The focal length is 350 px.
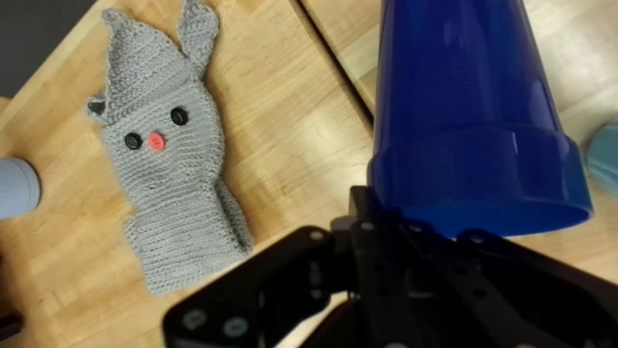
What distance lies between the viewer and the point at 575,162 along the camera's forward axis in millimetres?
122

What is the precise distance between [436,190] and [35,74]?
1.687ft

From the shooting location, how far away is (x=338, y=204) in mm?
325

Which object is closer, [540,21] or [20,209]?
[540,21]

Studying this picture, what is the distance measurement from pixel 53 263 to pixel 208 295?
52.1 centimetres

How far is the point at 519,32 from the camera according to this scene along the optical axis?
145 mm

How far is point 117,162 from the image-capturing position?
382 millimetres

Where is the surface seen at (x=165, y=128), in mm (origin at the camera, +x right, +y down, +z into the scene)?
(-144, -45, 354)

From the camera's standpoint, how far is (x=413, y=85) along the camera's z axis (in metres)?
0.143

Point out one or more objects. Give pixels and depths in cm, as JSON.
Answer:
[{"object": "tabletop", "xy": [300, 160], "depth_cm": 33.1}]

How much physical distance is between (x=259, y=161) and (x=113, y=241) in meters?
0.235

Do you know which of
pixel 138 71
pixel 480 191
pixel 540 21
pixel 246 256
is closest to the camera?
pixel 480 191

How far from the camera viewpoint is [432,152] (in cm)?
12.4

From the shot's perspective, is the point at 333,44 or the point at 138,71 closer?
the point at 333,44

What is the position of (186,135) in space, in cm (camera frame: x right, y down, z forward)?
(-12.1, -3.7, 34.8)

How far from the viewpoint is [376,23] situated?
288mm

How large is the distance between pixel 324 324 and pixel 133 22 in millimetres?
368

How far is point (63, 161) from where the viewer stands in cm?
44.7
